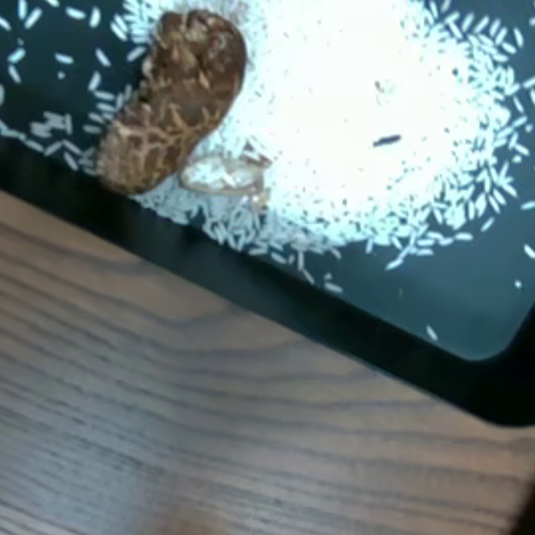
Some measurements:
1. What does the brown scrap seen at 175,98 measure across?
2.7 cm
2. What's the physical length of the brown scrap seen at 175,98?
6.2 cm
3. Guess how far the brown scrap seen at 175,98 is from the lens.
19.8 cm
